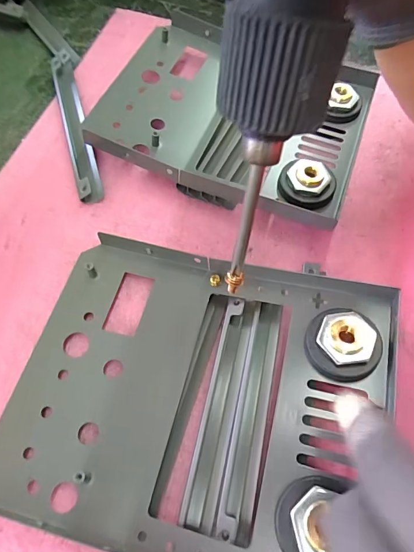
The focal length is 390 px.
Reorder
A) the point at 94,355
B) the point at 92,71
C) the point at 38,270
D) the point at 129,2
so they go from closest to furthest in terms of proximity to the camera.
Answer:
the point at 94,355, the point at 38,270, the point at 92,71, the point at 129,2

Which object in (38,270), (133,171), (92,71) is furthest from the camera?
(92,71)

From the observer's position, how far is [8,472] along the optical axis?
194 millimetres

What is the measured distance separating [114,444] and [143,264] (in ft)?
0.34

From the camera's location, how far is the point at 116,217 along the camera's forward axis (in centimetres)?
27.4

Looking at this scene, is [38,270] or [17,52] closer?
[38,270]

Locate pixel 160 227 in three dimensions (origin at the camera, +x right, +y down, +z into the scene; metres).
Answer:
(-0.032, -0.033, 0.273)

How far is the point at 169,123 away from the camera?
0.29 metres

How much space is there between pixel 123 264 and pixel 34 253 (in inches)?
2.41

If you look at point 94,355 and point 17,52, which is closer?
point 94,355

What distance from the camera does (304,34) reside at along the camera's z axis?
0.09 metres

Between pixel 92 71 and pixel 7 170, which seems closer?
pixel 7 170

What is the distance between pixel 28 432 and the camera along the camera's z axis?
0.665 ft

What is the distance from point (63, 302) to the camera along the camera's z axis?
0.776 feet

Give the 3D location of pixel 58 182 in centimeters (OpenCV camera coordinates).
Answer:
(-10.8, -6.8, 28.5)

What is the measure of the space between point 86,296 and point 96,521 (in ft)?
0.39

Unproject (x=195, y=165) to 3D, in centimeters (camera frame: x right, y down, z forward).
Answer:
(-0.8, -7.8, 28.0)

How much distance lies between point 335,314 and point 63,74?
296 mm

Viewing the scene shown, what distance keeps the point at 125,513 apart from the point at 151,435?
36 mm

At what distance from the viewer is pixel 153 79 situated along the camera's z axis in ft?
1.03

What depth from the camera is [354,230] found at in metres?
0.27

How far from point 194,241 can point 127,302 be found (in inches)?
2.46

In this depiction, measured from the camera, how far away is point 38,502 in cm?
18.8
